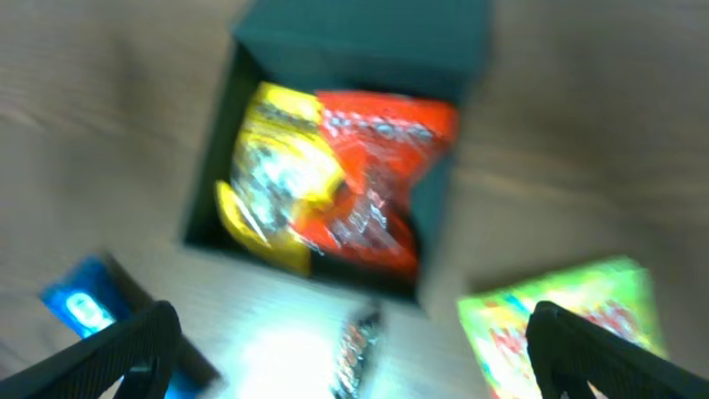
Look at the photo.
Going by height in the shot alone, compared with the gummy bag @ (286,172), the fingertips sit lower.
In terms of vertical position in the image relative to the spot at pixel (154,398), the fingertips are further up.
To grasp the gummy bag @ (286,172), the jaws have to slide left.
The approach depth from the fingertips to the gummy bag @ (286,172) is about 8.7 inches.
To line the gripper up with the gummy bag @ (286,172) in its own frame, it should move 2.3 inches to the left and 1.5 inches down.
